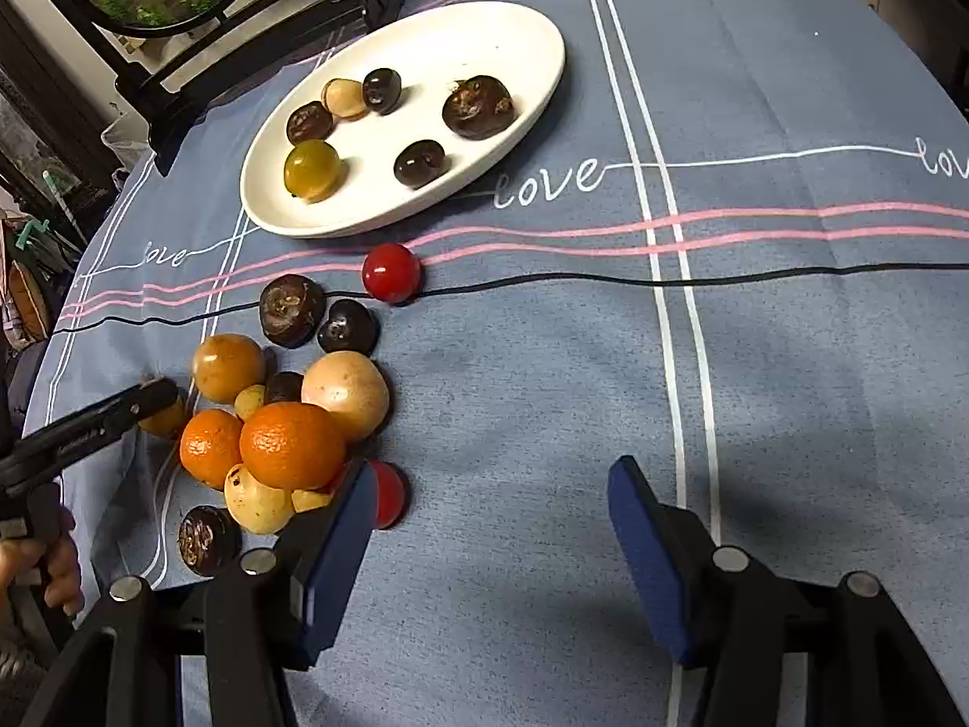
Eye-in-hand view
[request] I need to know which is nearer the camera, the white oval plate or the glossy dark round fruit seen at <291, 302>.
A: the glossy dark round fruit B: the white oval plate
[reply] A: the glossy dark round fruit
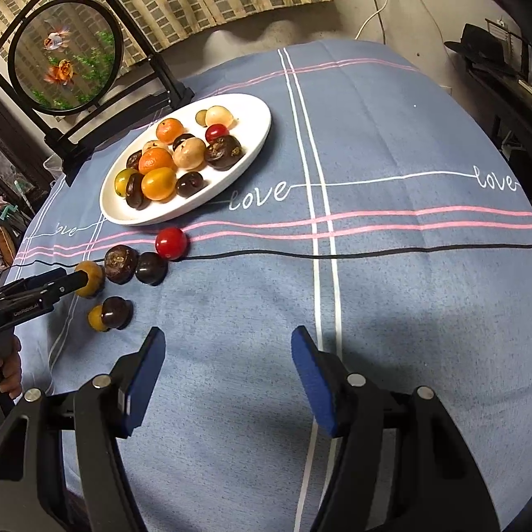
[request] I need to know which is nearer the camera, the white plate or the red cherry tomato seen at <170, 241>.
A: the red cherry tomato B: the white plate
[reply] A: the red cherry tomato
